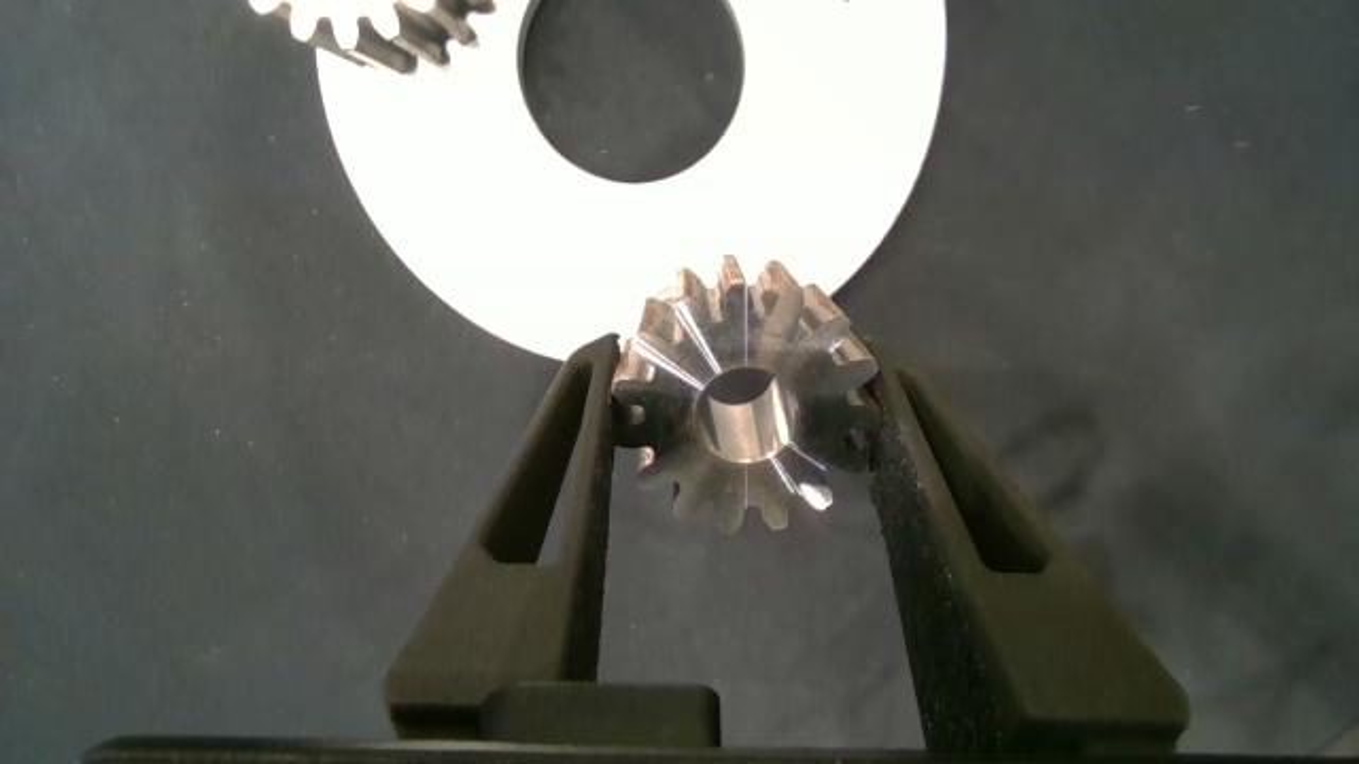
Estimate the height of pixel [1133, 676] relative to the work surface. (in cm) Its height is 11.8 centimetres.
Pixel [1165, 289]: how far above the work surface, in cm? It's 0.0 centimetres up.
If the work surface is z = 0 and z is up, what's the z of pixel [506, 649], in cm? It's 11.3 centimetres up.
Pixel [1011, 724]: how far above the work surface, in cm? It's 12.0 centimetres up.
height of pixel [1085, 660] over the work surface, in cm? It's 11.6 centimetres up.
